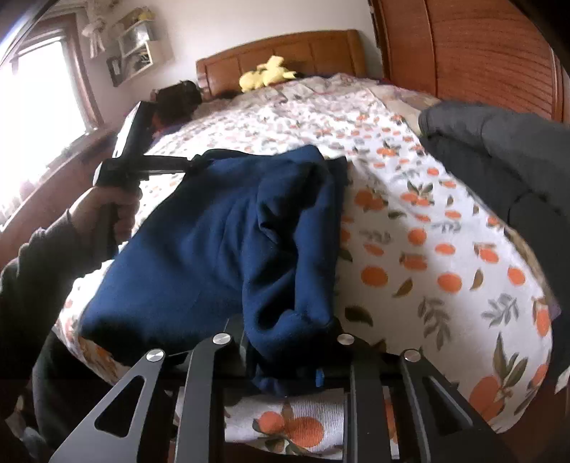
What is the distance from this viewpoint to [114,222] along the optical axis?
22.4 cm

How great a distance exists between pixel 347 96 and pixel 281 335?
106.7 cm

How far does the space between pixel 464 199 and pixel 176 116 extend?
69.35 inches

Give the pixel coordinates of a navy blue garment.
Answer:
(212, 242)

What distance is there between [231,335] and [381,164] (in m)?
0.348

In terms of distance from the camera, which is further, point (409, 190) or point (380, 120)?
point (380, 120)

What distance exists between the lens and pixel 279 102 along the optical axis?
3.416 feet

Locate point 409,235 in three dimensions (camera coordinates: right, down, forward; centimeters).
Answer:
(11.9, 0.2, 18.9)

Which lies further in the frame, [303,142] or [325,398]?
[303,142]

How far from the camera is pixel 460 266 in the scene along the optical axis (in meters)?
0.135

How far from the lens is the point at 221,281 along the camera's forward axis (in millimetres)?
160

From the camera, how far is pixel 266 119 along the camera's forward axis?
751 millimetres

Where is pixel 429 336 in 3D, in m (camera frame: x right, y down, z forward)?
(0.087, 0.062, 0.101)

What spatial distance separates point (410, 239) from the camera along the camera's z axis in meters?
0.184

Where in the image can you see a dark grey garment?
(500, 165)

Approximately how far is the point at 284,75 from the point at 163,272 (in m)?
1.724

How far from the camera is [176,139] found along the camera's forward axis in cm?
86.6

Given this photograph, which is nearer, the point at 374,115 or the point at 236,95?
the point at 374,115

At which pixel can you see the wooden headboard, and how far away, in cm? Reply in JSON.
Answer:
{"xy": [284, 51], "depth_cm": 142.0}

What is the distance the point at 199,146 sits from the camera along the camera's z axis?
0.693m
